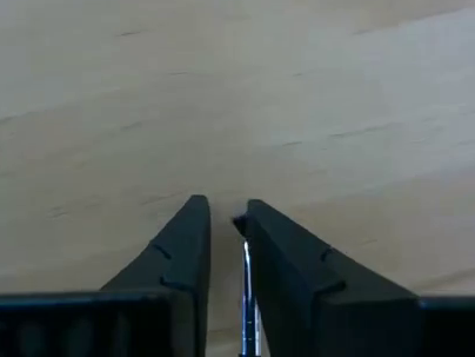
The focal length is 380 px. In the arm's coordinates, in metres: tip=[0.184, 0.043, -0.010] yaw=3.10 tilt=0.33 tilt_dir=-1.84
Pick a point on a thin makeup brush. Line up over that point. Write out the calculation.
Thin makeup brush: at (245, 278)
Going straight down, the gripper lands at: (233, 214)
Gap right in the image ≈ 0.002 m
Gap up in the image ≈ -0.016 m
Image right, in the arm's axes = (cos(yaw), sin(yaw)) = (cos(3.10), sin(3.10)) = (-0.999, 0.042)
Image up, in the arm's axes = (-sin(yaw), cos(yaw)) = (-0.042, -0.999)
Move = gap right · image right + gap up · image up = 0.002 · (-0.999, 0.042) + (-0.016) · (-0.042, -0.999) = (-0.001, 0.016) m
New position = tip + move = (0.184, 0.043) + (-0.001, 0.016) = (0.183, 0.059) m
Length of the move = √((-0.001)² + 0.016²) = 0.016 m
Lined up before the move (within 0.02 m)? 0.016 < 0.02, so yes
